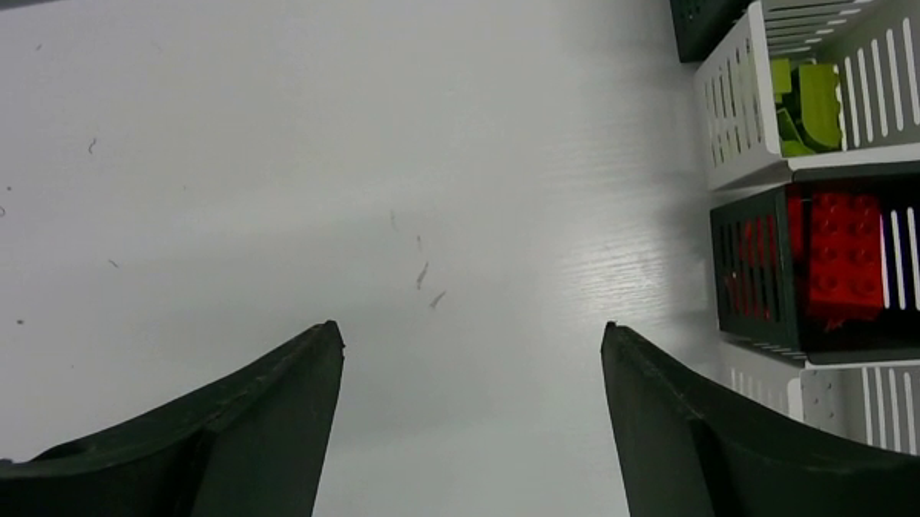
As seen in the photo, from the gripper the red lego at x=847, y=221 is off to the right.
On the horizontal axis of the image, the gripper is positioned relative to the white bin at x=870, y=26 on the left.
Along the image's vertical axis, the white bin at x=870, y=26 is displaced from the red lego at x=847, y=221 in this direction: up.
